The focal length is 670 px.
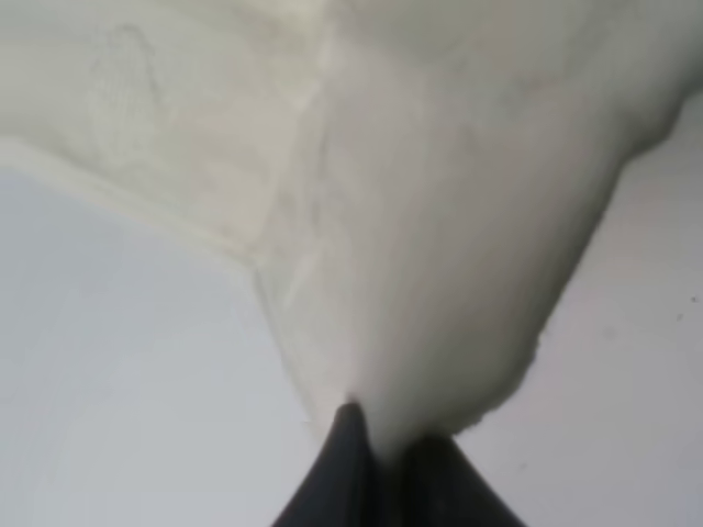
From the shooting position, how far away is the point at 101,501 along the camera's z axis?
0.24 m

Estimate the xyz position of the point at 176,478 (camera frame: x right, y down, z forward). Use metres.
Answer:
(-0.061, 0.076, 0.237)

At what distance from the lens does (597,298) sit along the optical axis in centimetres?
19.3

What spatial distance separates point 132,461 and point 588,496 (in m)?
0.15

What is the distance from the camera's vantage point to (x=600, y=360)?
197mm

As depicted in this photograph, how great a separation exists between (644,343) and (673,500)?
51 mm

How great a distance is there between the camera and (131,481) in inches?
9.48

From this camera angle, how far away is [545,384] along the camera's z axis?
0.665ft

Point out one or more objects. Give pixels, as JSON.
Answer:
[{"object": "cream towel", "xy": [439, 220]}]

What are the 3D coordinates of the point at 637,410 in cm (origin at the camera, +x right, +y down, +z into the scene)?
(8.4, 4.4, 19.9)

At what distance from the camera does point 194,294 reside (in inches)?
8.62

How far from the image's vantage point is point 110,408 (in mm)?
236

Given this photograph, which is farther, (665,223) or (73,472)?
(73,472)

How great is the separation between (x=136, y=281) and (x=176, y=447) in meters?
0.06

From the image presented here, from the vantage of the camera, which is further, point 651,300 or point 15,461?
point 15,461

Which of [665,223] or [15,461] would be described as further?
[15,461]

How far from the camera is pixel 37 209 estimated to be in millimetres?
223

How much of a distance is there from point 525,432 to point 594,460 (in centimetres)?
2.2
